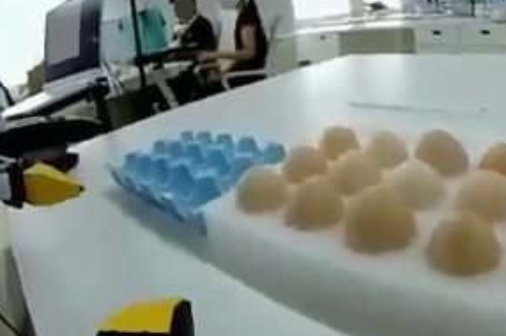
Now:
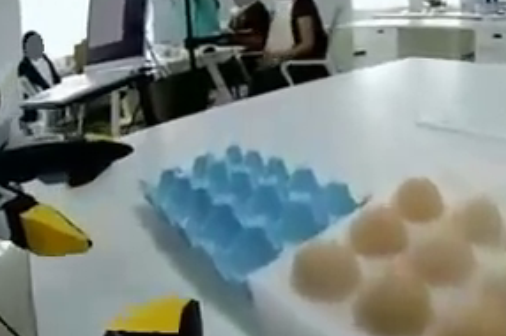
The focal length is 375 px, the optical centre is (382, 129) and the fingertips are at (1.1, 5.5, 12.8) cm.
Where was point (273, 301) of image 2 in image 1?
[221, 221]
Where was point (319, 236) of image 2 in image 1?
[259, 176]
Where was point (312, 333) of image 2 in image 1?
[252, 237]
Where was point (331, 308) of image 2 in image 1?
[267, 218]
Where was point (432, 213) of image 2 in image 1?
[354, 153]
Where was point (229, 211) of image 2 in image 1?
[185, 170]
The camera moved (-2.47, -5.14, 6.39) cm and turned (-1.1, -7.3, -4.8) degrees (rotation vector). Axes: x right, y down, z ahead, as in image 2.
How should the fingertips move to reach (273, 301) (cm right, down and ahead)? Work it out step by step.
Match in image 1: (221, 221)
Lens distortion: too large to triangulate
Depth ~ 20.7 cm
Right of the camera ~ -6.8 cm
Down from the camera ~ 10.6 cm
From the fingertips = (right, down, depth) - fingertips = (-6.8, 10.6, 20.7) - (1.1, 5.5, 12.8) = (-7.9, 5.1, 7.9) cm
Would the fingertips close on that exact spot? no
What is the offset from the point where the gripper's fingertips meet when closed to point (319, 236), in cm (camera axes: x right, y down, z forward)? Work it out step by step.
Match in image 1: (259, 176)
Lens distortion: small
With the camera's turn undone = (259, 176) rotated by (1.1, 7.3, 4.8) degrees = (307, 159)
Parallax in y = 159 - 236 = -77 px
Pixels from centre = 159 - 129 = 30 px
Depth = (focal length * move down - pixels from centre * move ahead) / parallax = (375 * (-5.14) - 30 * 6.39) / (-77) = (-1927.5 - 191.7) / (-77) = -2119.2 / (-77) = 27.5 cm
Right of the camera ~ -4.9 cm
Down from the camera ~ 8.1 cm
From the fingertips = (right, down, depth) - fingertips = (-4.9, 8.1, 27.5) - (1.1, 5.5, 12.8) = (-6.0, 2.6, 14.7) cm
Would the fingertips close on that exact spot? no
